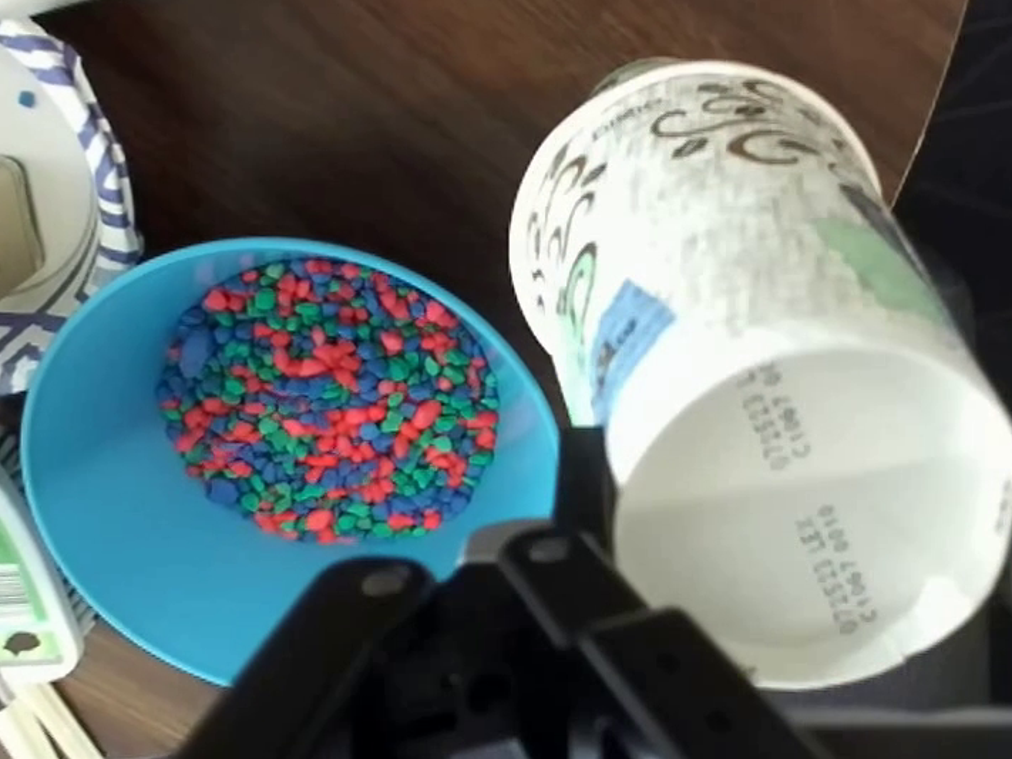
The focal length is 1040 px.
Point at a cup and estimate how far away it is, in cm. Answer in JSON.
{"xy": [743, 326], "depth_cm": 14.4}
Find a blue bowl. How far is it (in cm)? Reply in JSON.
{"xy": [185, 576], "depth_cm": 37.7}
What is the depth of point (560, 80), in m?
0.350
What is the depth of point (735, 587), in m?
0.158
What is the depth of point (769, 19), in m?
0.343
